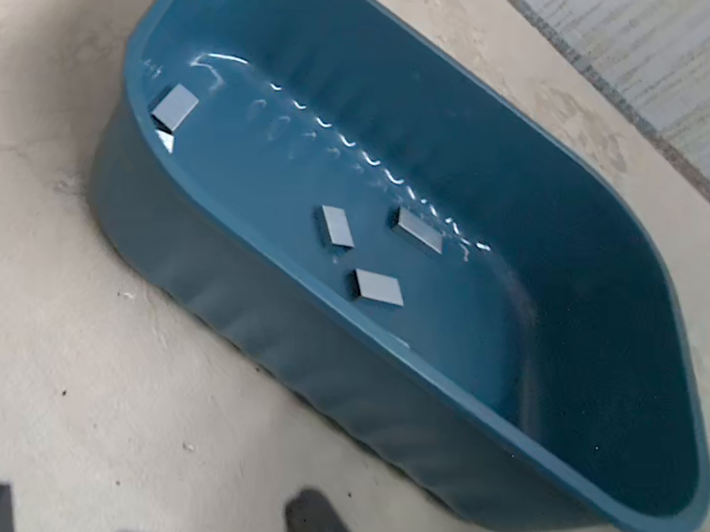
- Checking: how far is the spot at x=179, y=390 from my camera right now? Report lengths in cm. Round it. Just the number.
= 24
- Using depth, how far is the spot at x=433, y=349 from the spot at x=179, y=390? Report lengths in cm. Round it. Just the number.
= 13
- If you stretched a string from the spot at x=477, y=36 straight to the spot at x=47, y=503, how long would it be? Report lengths in cm. Round it. Just the number.
= 44
- in the picture how much farther away the spot at x=628, y=438 is than the spot at x=47, y=503
Report lengths in cm. Round it. Just the number.
= 12
- Answer this for the image: the spot at x=603, y=348 closer to the camera than the spot at x=477, y=36? (Y/N)
= Y
- Report the depth value at the spot at x=261, y=302. Report lengths in cm. Round it. Just the number.
= 23
